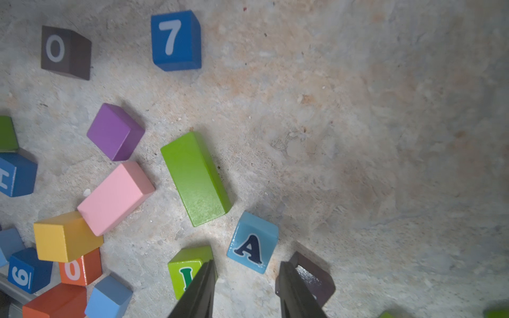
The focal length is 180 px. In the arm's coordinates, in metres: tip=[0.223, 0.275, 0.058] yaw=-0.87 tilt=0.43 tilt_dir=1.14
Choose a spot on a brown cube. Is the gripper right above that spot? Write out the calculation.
Brown cube: pixel (66, 49)
Spot straight below the gripper: (256, 243)
Gap right in the picture ≈ -0.153 m
Gap up in the picture ≈ 0.133 m
Picture right, in the arm's axes = (cos(yaw), sin(yaw)) = (cos(-0.87), sin(-0.87)) = (0.645, -0.764)
Picture up, in the arm's axes = (-sin(yaw), cos(yaw)) = (0.764, 0.645)
Move = gap right × picture right + gap up × picture up = -0.153 × (0.645, -0.764) + 0.133 × (0.764, 0.645) = (0.003, 0.203) m
Goal = tip + move = (0.223, 0.275) + (0.003, 0.203) = (0.226, 0.478) m
Length of the move = √(0.003² + 0.203²) = 0.203 m
Lined up (within 0.02 m)? 0.203 ≥ 0.02, so no
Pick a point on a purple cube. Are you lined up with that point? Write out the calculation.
Purple cube: pixel (115, 133)
Spot straight below the gripper: (256, 243)
Gap right in the picture ≈ -0.112 m
Gap up in the picture ≈ 0.071 m
Picture right, in the arm's axes = (cos(yaw), sin(yaw)) = (cos(-0.87), sin(-0.87)) = (0.645, -0.764)
Picture up, in the arm's axes = (-sin(yaw), cos(yaw)) = (0.764, 0.645)
Move = gap right × picture right + gap up × picture up = -0.112 × (0.645, -0.764) + 0.071 × (0.764, 0.645) = (-0.018, 0.131) m
Goal = tip + move = (0.223, 0.275) + (-0.018, 0.131) = (0.205, 0.406) m
Length of the move = √((-0.018)² + 0.131²) = 0.132 m
Lined up (within 0.02 m)? 0.132 ≥ 0.02, so no
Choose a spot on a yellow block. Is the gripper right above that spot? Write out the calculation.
Yellow block: pixel (66, 239)
Spot straight below the gripper: (256, 243)
Gap right in the picture ≈ -0.151 m
Gap up in the picture ≈ -0.007 m, ignoring height (the point only appears above the landing spot because of the viewpoint)
Picture right, in the arm's axes = (cos(yaw), sin(yaw)) = (cos(-0.87), sin(-0.87)) = (0.645, -0.764)
Picture up, in the arm's axes = (-sin(yaw), cos(yaw)) = (0.764, 0.645)
Move = gap right × picture right + gap up × picture up = -0.151 × (0.645, -0.764) + (-0.007) × (0.764, 0.645) = (-0.103, 0.111) m
Goal = tip + move = (0.223, 0.275) + (-0.103, 0.111) = (0.120, 0.386) m
Length of the move = √((-0.103)² + 0.111²) = 0.151 m
Lined up (within 0.02 m)? 0.151 ≥ 0.02, so no
